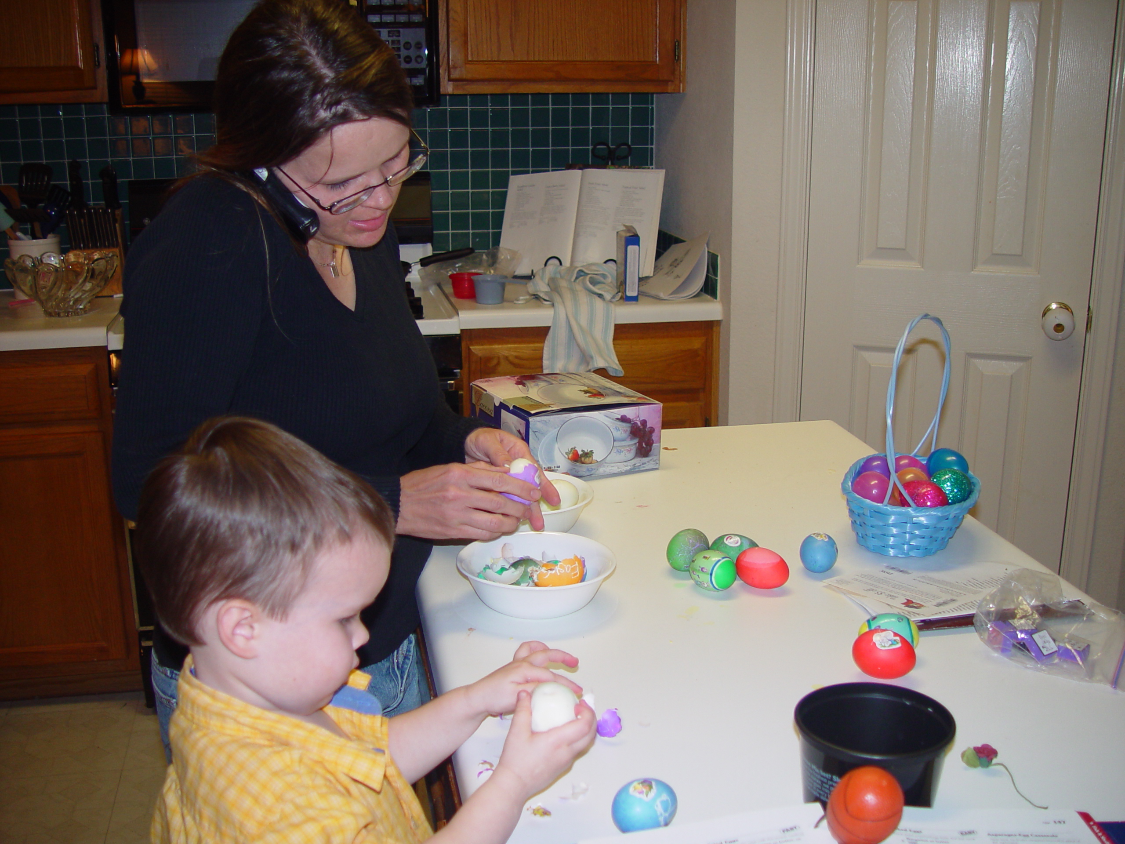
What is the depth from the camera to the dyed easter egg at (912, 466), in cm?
136.3
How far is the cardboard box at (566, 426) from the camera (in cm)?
150.1
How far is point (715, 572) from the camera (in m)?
1.139
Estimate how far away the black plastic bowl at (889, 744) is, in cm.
77.4
